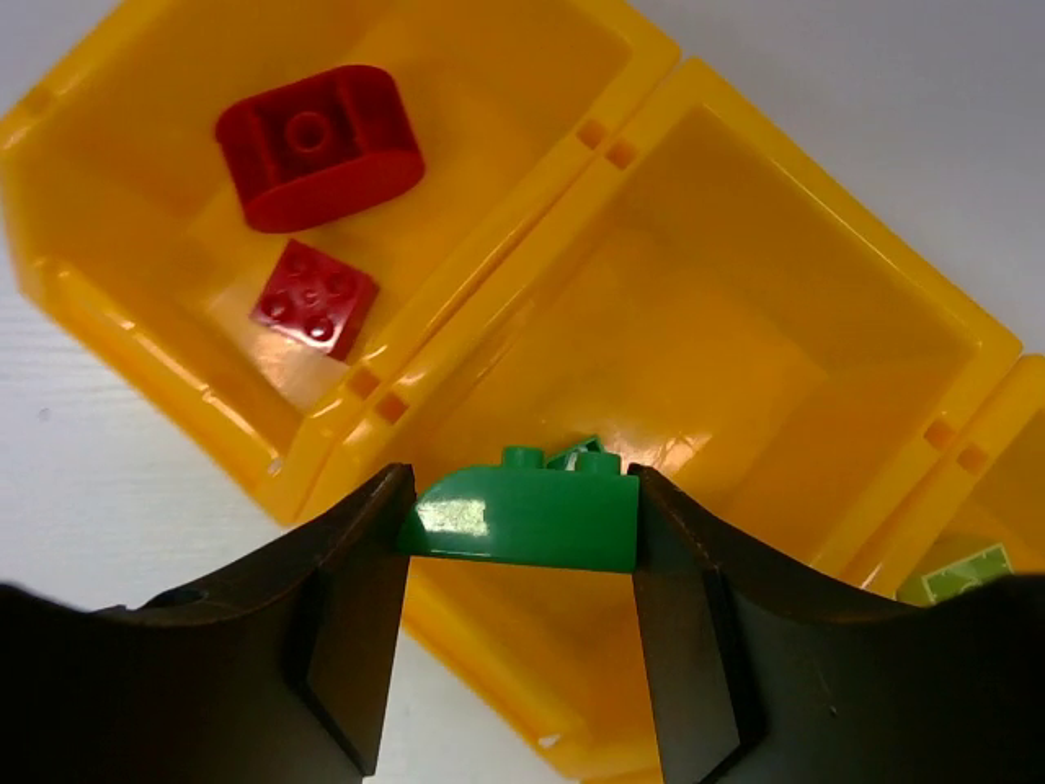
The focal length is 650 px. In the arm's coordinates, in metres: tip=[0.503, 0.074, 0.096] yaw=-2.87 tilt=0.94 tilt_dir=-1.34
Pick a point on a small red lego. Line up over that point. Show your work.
Small red lego: pixel (317, 301)
Going straight down, the gripper lands at: (517, 479)
Gap right in the picture: about -0.065 m
Gap up in the picture: about 0.057 m
Picture right, in the arm's axes = (cos(yaw), sin(yaw)) = (cos(-2.87), sin(-2.87)) = (-0.963, -0.268)
Picture up, in the arm's axes = (-sin(yaw), cos(yaw)) = (0.268, -0.963)
Move = gap right * picture right + gap up * picture up = -0.065 * (-0.963, -0.268) + 0.057 * (0.268, -0.963) = (0.078, -0.037) m
New position = tip + move = (0.503, 0.074) + (0.078, -0.037) = (0.581, 0.037) m
Length of the move = sqrt(0.078^2 + (-0.037)^2) = 0.086 m
Lined up before moving (within 0.02 m)? 0.086 >= 0.02, so no
